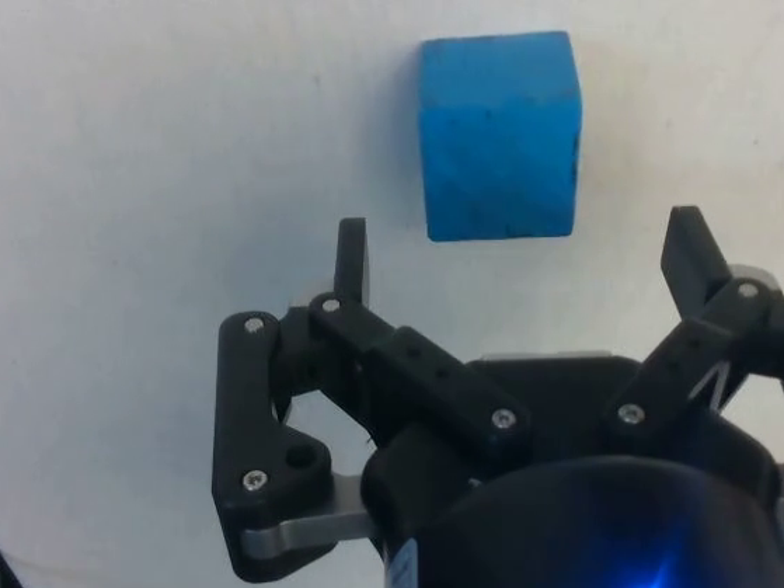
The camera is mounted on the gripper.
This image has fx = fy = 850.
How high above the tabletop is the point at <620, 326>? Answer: 0.0 in
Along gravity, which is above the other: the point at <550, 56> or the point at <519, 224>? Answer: the point at <519, 224>
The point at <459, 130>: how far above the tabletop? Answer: 2.1 in
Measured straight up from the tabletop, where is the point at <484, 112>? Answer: 2.0 in
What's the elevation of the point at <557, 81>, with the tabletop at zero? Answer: 1.5 in
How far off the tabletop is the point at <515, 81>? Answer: 1.5 in
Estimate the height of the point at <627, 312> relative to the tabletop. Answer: 0.0 in
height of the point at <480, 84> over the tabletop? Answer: 1.5 in
